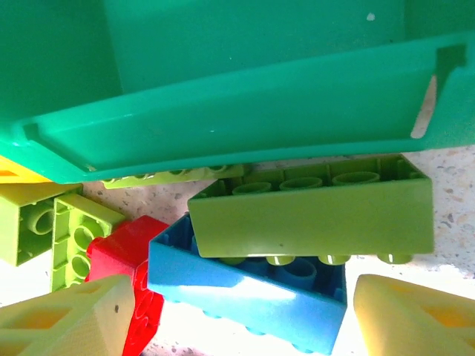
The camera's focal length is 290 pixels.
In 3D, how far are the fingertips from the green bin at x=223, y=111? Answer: 5.8 cm.
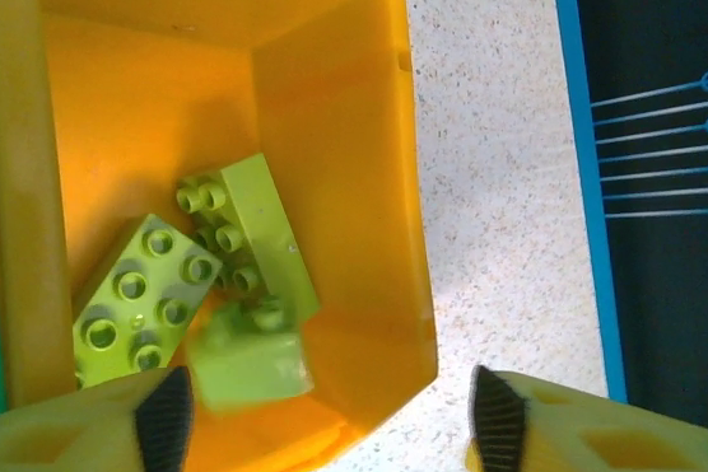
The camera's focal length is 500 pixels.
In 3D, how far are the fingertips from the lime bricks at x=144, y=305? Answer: 8.3 cm.
